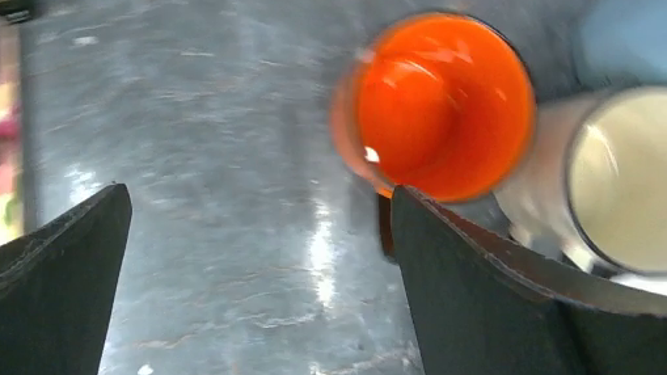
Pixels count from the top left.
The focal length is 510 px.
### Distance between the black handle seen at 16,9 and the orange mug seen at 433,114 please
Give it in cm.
I get 25.3 centimeters.

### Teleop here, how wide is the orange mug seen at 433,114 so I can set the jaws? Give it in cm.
Just about 8.9 centimeters.

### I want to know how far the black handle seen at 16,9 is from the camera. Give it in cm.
Maybe 29.2 centimeters.

